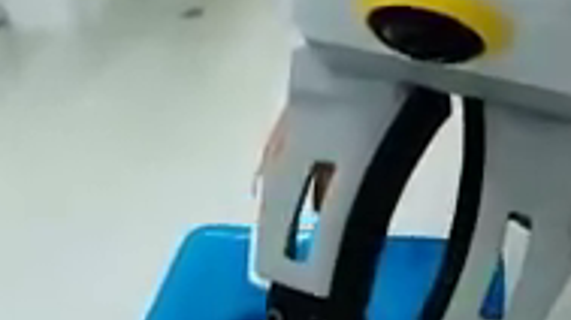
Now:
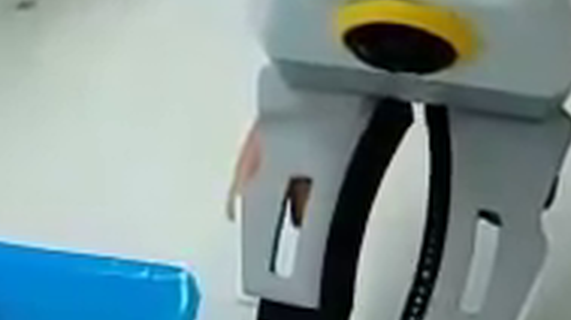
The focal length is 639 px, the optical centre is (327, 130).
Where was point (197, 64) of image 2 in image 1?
hidden
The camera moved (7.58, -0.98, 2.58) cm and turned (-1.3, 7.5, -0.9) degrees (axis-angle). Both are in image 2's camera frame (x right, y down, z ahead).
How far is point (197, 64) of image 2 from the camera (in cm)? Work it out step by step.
In image 1: hidden, so can't triangulate
Depth ≈ 42.8 cm
